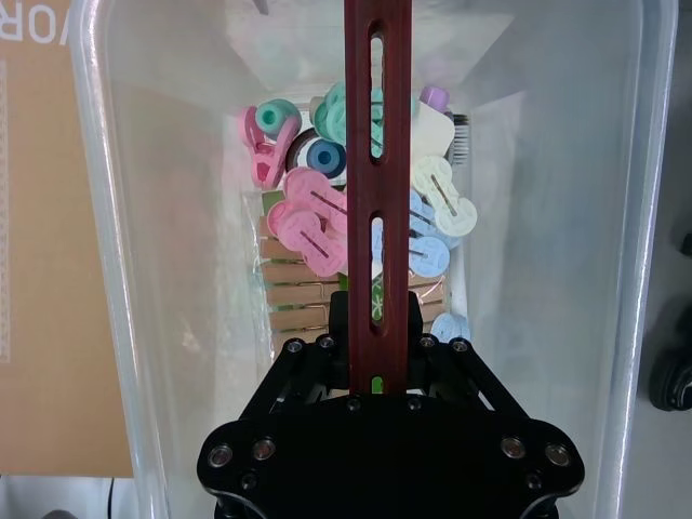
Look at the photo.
1. Estimate how far from the lens the point at x=39, y=226 is. I need it in millimetres. Answer in a sentence.
From the lens, the point at x=39, y=226 is about 456 millimetres away.
2. If you measured straight from the point at x=49, y=222 to the point at x=39, y=226 with a ruler, what would you get, in millimetres? Answer in a sentence.
Taking depth into account, the point at x=49, y=222 and the point at x=39, y=226 are 12 millimetres apart.
3. Along the viewing direction, how far away is the point at x=660, y=442, in millimetres? Answer in a sentence.
By my estimate, the point at x=660, y=442 is 1060 millimetres from the camera.
4. From this vantage point, how far off is the point at x=69, y=439, in millimetres? Answer in a sentence.
From the viewpoint of this photo, the point at x=69, y=439 is 483 millimetres away.
5. How far does the camera sit from the point at x=20, y=415, in millimetres? Answer in a sentence.
In this image, the depth of the point at x=20, y=415 is roughly 478 millimetres.
6. At what distance from the camera does the point at x=104, y=414 appear, in millimetres? Answer in a sentence.
The camera sees the point at x=104, y=414 at a depth of 483 millimetres.
7. please estimate depth for the point at x=71, y=448
I need it in millimetres. Answer in a sentence.
Measured from the camera, the point at x=71, y=448 is 484 millimetres away.
